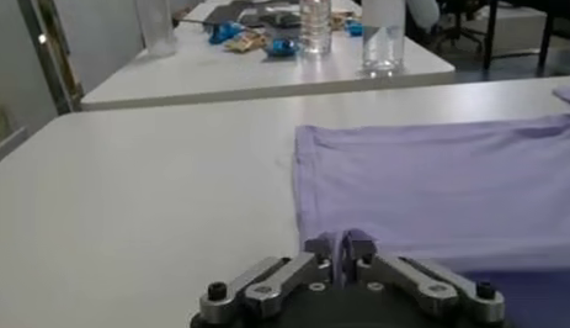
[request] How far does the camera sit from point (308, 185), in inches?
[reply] 14.2 inches
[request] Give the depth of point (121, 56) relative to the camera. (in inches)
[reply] 99.4 inches
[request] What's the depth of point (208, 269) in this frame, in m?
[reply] 0.288 metres
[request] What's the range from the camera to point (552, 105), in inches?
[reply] 18.5 inches
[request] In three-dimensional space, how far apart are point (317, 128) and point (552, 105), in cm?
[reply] 29.3 centimetres
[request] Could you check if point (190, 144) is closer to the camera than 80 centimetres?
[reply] Yes
